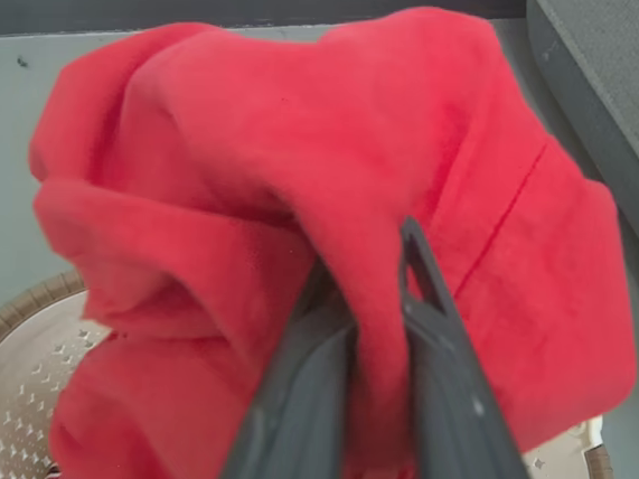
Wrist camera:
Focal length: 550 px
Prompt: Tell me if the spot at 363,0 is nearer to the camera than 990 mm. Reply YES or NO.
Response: YES

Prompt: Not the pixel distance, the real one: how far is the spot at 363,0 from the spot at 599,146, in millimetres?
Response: 288 mm

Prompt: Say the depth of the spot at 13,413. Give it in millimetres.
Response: 273 mm

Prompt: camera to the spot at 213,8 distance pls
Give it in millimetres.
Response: 532 mm

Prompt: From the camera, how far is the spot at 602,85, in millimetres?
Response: 455 mm

